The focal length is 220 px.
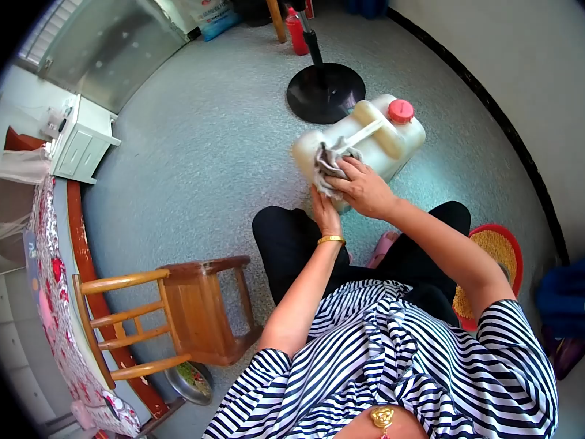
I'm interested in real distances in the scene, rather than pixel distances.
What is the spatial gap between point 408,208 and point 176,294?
74.2 cm

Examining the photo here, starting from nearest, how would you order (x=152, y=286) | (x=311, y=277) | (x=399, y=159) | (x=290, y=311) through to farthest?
(x=290, y=311), (x=311, y=277), (x=399, y=159), (x=152, y=286)

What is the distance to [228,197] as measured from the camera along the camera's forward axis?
0.964 m

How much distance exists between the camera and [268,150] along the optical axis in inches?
36.79

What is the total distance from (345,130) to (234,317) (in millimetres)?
864

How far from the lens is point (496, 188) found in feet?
2.302

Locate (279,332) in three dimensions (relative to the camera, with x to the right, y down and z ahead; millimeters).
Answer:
(-25, 183, 331)

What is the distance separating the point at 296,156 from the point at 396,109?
267mm

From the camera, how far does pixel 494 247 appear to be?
674 mm

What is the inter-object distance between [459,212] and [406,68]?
2.615ft

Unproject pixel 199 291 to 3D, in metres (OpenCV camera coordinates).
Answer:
(-0.298, 0.225, 0.643)

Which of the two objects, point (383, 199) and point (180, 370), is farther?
point (180, 370)

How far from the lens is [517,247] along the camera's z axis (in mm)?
625

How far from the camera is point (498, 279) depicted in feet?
0.702

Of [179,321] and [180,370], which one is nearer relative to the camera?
[179,321]

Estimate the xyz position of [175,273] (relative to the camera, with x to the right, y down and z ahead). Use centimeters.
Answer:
(-39.3, 17.4, 66.0)

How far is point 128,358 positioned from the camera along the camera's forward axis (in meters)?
0.801

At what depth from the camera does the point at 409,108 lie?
0.432 meters

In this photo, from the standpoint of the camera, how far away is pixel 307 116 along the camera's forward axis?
0.931 m

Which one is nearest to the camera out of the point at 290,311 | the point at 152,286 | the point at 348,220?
the point at 290,311

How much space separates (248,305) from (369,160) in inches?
27.97

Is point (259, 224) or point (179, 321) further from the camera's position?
point (179, 321)

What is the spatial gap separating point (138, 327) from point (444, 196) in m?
1.258
